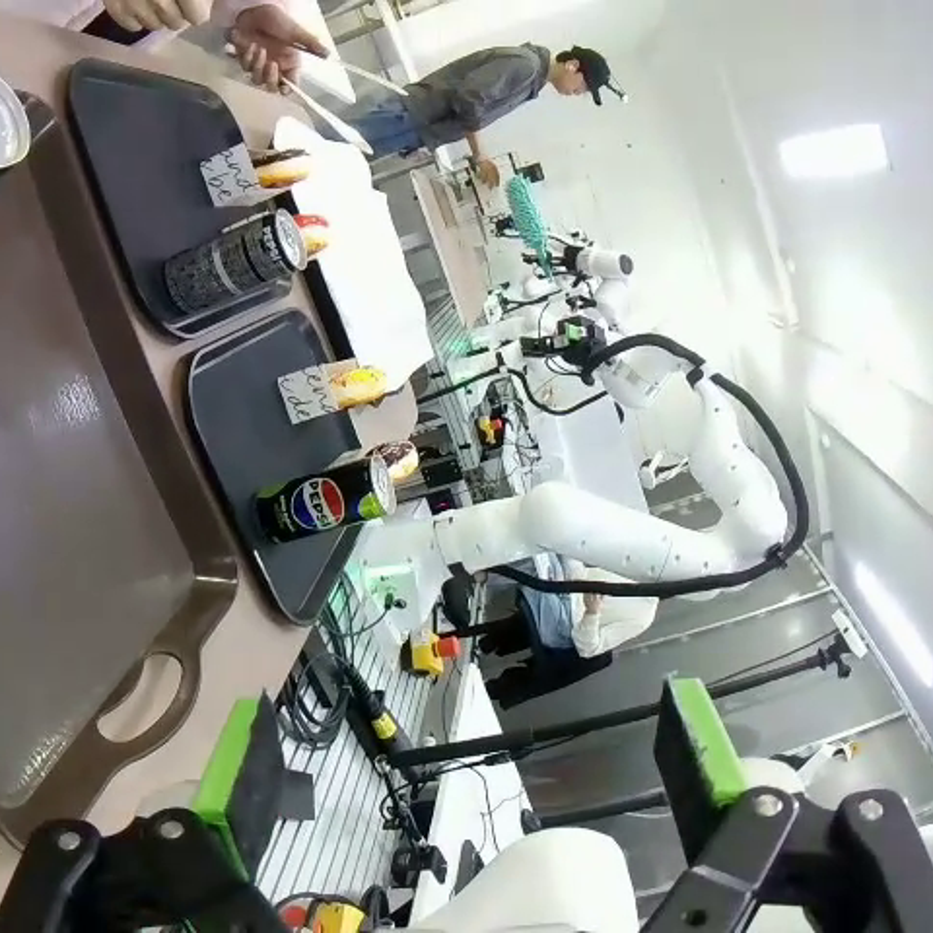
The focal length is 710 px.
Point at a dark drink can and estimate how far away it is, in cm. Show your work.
Position in the image: (350, 494)
Edges: (261, 518), (392, 482)
Span in pixels = √((392 - 261)² + (518 - 482)²) = 136 px
Real span ≈ 11.8 cm
Depth = focal length × real span / span in pixels = 710 × 11.8 / 136 = 61.6 cm
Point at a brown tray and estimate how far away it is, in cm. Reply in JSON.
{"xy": [18, 529], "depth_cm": 33.8}
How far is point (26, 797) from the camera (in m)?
0.286
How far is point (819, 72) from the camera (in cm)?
250.3
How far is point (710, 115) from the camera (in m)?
3.507
